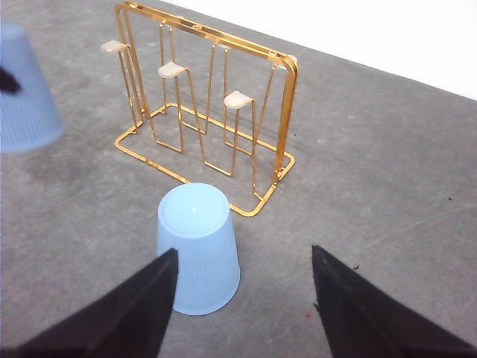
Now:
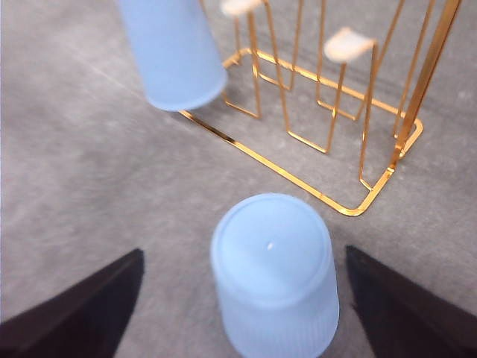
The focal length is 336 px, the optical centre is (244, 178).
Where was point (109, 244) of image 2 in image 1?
[59, 245]
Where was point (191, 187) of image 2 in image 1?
[128, 201]
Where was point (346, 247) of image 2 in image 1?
[246, 235]
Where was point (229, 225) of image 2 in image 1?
[168, 200]
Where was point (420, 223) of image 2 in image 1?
[292, 219]
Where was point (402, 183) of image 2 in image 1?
[281, 195]
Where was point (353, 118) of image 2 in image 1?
[249, 154]
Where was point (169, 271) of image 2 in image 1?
[112, 261]
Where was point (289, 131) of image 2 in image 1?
[205, 161]
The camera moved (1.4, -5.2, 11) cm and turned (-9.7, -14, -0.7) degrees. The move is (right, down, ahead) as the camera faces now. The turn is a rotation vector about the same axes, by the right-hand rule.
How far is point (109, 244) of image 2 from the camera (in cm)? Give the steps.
Match in image 1: (59, 245)
Lens distortion: small
Without the rotation = (59, 245) rotated by (9.7, 14, 0.7) degrees = (157, 182)
Disparity in y = 182 - 244 = -62 px
Pixels from centre = 182 - 178 = 4 px
Depth = (focal length × move down - pixels from centre × move ahead) / disparity = (336 × (-5.2) - 4 × 11) / (-62) = (-1747.2 - 44) / (-62) = -1791.2 / (-62) = 28.9 cm
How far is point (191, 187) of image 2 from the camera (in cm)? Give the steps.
Match in image 1: (128, 201)
Lens distortion: small
Without the rotation = (128, 201) rotated by (9.7, 14, 0.7) degrees = (214, 143)
Disparity in y = 143 - 187 = -44 px
Pixels from centre = 143 - 178 = -35 px
Depth = (focal length × move down - pixels from centre × move ahead) / disparity = (336 × (-5.2) - (-35) × 11) / (-44) = (-1747.2 - (-385)) / (-44) = -1362.2 / (-44) = 31.0 cm
